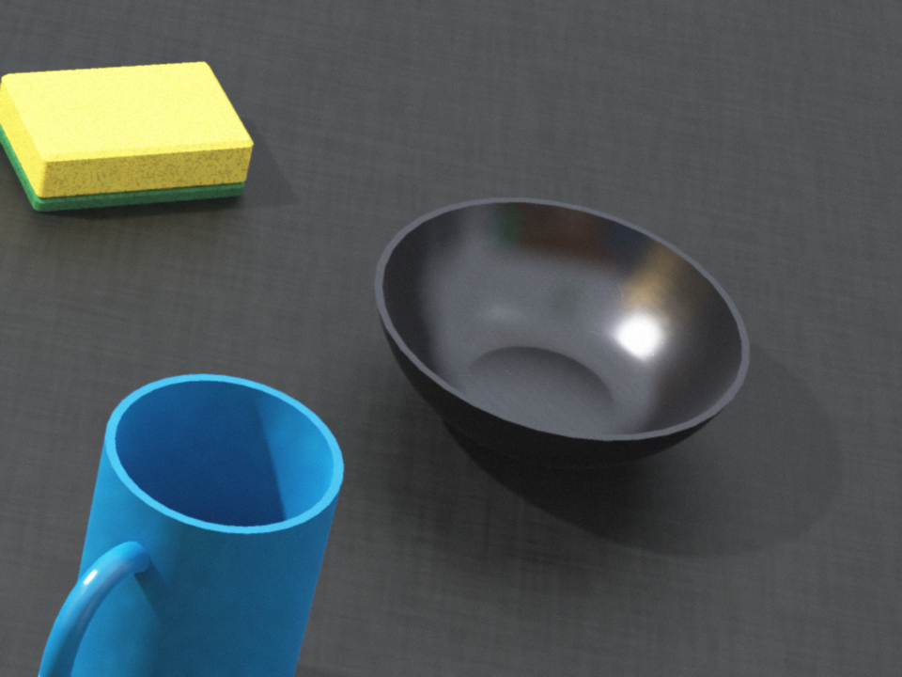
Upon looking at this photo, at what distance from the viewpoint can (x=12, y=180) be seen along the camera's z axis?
4.507ft

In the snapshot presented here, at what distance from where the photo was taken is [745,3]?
5.228ft

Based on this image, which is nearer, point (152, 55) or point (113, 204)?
point (113, 204)

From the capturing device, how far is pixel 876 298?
143.2 cm

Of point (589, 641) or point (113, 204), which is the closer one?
point (589, 641)

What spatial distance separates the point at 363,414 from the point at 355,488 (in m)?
0.04

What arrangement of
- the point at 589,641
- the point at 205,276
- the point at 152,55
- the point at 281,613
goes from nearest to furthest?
the point at 281,613 < the point at 589,641 < the point at 205,276 < the point at 152,55

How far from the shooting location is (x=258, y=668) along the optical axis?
1.11 meters

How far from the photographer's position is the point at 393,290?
131.4 cm

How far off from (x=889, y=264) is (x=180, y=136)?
304mm

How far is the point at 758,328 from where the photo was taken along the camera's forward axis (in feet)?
4.59

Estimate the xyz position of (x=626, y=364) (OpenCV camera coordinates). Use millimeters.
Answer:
(68, 10, 1350)

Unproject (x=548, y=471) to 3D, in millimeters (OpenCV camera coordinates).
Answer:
(36, 50, 1301)

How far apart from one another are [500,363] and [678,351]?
0.07m

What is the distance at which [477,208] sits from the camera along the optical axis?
134.9 cm

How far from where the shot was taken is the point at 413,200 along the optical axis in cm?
141.9

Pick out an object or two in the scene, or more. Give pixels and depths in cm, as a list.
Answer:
- bowl (558,331): 136.0 cm

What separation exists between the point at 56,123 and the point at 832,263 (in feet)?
1.07
